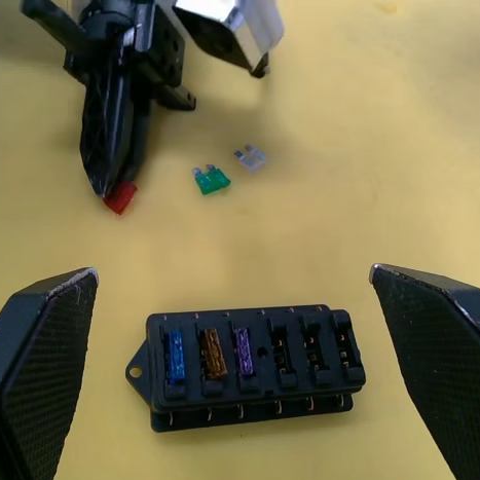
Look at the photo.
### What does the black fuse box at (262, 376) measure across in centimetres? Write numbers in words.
Five centimetres

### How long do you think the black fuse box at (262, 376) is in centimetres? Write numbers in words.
Ten centimetres

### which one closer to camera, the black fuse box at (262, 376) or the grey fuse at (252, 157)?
The black fuse box

